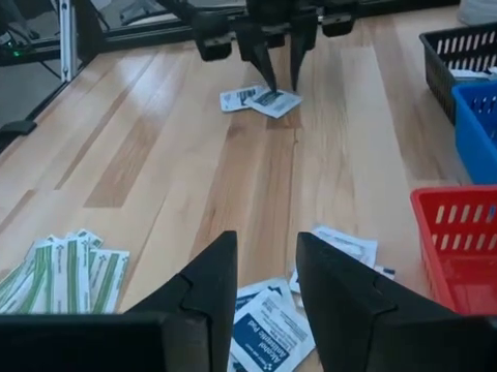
**Question:** Which horizontal direction in the frame should the gripper slide to line up with the red basket at x=491, y=226?
**Answer:** Right

**Question:** Judging by the photo, are the gripper fingertips left of the white packet at x=272, y=342 or right of it?
**Answer:** Left

**Question:** Does forward motion of 14 cm put the gripper's fingertips on the far side of the point level with the red basket at x=491, y=226?
**Answer:** Yep

